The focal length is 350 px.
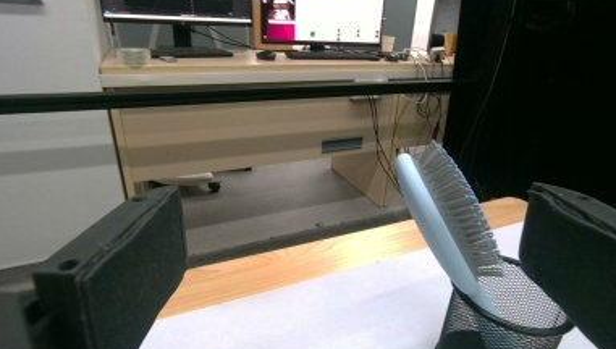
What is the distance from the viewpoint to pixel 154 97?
0.934 meters

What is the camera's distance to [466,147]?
1.422 m

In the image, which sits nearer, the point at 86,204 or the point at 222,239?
the point at 86,204

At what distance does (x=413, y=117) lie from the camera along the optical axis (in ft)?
5.577

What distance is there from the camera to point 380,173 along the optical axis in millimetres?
1801

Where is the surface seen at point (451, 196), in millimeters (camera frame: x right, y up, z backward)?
(92, -14, -221)

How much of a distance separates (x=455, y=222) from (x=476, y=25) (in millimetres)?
1320

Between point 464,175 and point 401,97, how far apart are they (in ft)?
1.491

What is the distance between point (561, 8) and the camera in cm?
122.9

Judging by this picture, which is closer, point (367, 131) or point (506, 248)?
point (506, 248)

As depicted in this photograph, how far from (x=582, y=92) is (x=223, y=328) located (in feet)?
4.751

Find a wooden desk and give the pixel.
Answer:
(256,128)

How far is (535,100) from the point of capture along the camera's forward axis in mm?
1389

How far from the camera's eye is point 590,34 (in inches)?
45.96

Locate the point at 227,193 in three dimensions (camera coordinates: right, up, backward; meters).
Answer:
(-0.442, -0.102, -1.938)

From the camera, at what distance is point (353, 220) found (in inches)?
67.90

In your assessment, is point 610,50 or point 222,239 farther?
point 222,239

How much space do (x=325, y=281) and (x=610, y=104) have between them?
1.284 meters
